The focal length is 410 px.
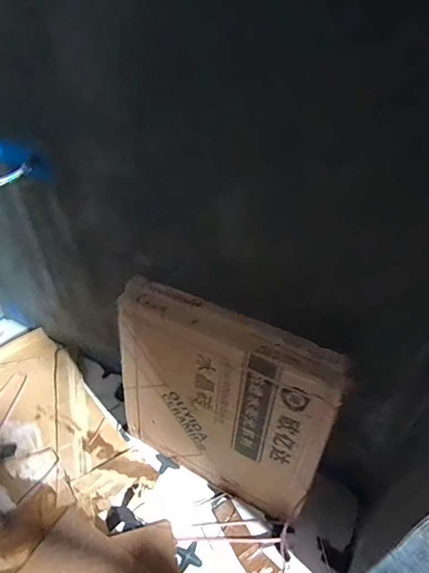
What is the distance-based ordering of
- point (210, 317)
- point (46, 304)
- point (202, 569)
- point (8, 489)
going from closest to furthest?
1. point (210, 317)
2. point (202, 569)
3. point (8, 489)
4. point (46, 304)

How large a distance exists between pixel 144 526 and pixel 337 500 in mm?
599

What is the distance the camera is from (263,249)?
2.975ft

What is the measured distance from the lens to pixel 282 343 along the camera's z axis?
3.168ft

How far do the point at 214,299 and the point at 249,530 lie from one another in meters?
0.736

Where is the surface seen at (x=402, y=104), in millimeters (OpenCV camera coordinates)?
(251, -243, 546)

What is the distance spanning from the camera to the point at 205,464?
4.337ft

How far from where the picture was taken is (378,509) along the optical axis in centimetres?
110.5

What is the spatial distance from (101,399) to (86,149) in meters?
0.961

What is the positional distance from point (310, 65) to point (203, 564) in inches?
50.58

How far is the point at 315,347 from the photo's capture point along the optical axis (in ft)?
3.163

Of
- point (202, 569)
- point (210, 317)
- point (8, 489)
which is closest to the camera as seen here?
point (210, 317)

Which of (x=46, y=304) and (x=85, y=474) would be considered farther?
(x=46, y=304)

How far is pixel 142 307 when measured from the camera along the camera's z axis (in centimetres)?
110.4

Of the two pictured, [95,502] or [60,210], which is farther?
[95,502]

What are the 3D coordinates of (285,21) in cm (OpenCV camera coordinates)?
(10.3, -38.3, 59.2)

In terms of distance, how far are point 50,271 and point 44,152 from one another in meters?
0.503

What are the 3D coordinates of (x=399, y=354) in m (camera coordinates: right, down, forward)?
(0.385, 0.142, 0.853)

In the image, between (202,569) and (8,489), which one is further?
(8,489)

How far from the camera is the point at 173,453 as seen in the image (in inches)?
53.98

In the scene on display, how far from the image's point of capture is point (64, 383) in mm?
1595

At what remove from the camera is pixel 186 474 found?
1.362 meters

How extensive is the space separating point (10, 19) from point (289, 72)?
2.054 feet
